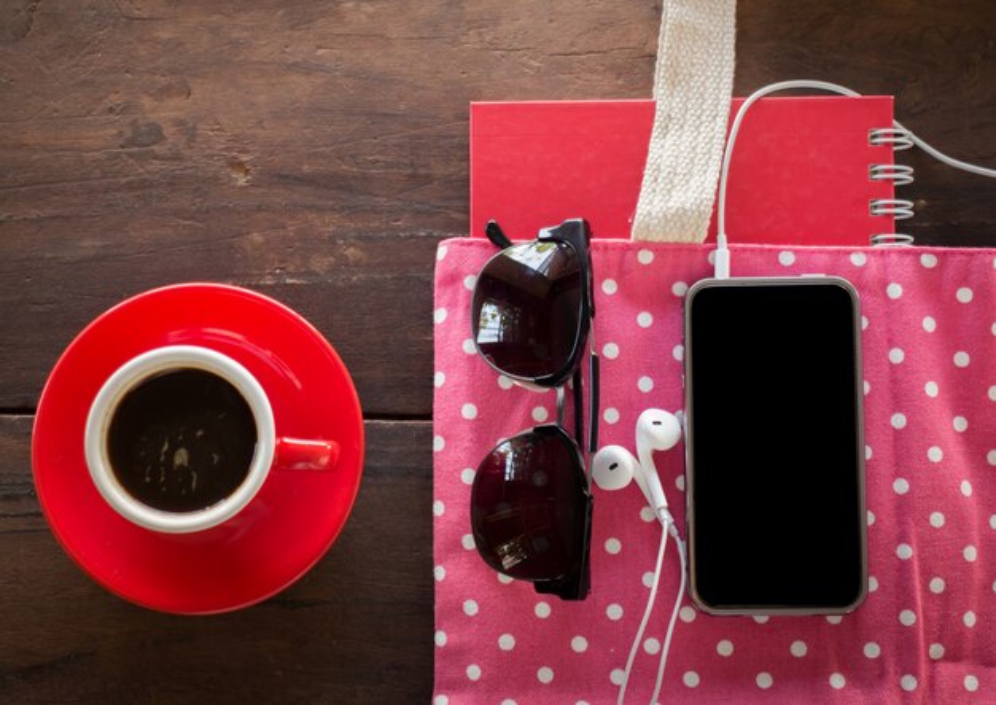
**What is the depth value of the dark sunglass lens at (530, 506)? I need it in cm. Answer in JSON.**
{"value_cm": 55.3}

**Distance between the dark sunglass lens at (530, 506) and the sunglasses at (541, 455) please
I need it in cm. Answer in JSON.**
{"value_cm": 2.2}

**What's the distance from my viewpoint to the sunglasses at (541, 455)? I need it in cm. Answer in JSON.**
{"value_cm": 55.4}

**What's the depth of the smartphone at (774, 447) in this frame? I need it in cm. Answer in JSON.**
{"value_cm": 55.6}

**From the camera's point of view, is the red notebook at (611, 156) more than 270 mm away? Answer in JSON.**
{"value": true}

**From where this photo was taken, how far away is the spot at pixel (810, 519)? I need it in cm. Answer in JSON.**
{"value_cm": 55.5}

